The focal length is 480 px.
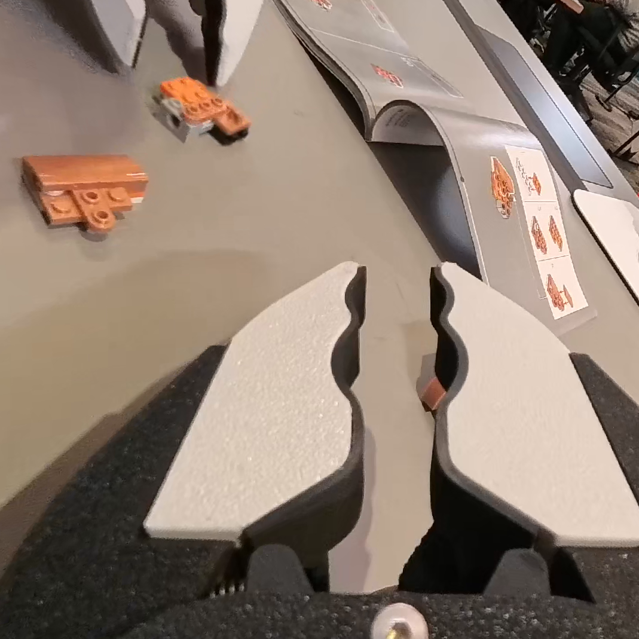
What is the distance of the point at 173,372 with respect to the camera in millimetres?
164

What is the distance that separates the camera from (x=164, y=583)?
0.063 m

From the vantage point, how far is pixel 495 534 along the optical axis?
0.067 metres

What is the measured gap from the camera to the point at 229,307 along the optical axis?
18.5 cm

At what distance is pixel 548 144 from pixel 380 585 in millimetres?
463

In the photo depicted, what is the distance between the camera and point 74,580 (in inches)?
2.55

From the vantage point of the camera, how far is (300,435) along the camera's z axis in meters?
0.079

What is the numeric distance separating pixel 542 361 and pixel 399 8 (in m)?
0.474

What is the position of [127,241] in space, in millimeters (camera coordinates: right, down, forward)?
(-64, -28, 181)

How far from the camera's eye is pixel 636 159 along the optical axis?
4.143 meters

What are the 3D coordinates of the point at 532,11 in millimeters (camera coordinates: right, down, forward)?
(1583, -2270, 3213)

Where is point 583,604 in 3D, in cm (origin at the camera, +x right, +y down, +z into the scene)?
(2.9, 3.1, 5.0)

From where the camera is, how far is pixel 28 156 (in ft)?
0.556

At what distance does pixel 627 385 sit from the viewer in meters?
0.289

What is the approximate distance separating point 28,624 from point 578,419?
7.8cm
